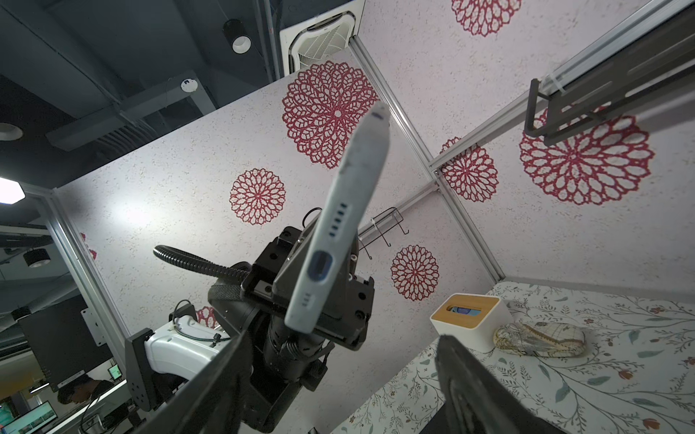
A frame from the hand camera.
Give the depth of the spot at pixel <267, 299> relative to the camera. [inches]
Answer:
7.3 inches
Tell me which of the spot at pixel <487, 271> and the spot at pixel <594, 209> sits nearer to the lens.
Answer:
the spot at pixel <594, 209>
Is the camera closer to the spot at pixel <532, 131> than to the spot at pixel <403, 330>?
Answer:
yes
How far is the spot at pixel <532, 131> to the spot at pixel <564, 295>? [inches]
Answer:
16.0 inches
